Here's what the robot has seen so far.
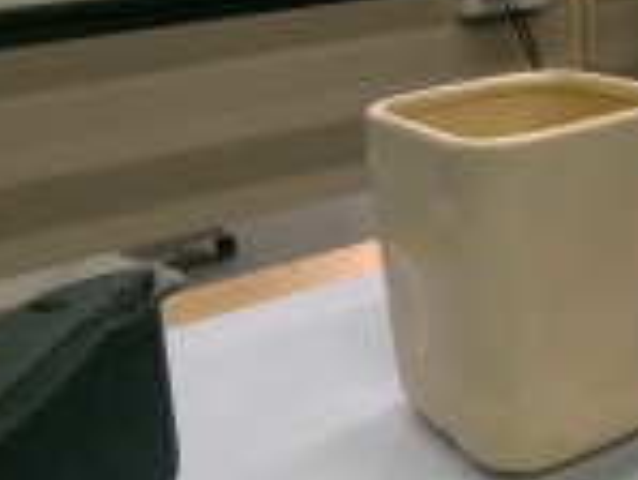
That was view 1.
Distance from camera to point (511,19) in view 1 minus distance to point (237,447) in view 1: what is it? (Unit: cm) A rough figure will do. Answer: around 129 centimetres
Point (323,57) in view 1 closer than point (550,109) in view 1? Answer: no
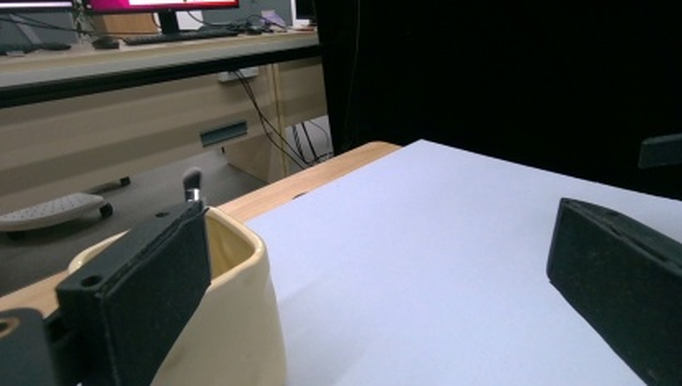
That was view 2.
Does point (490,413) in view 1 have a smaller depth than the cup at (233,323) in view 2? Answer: no
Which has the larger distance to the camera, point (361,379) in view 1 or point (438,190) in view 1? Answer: point (361,379) in view 1
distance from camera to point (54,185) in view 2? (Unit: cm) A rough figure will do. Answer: around 115 centimetres
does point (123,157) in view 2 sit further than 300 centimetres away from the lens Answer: no
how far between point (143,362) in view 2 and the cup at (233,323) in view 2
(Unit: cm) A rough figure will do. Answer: around 12 centimetres
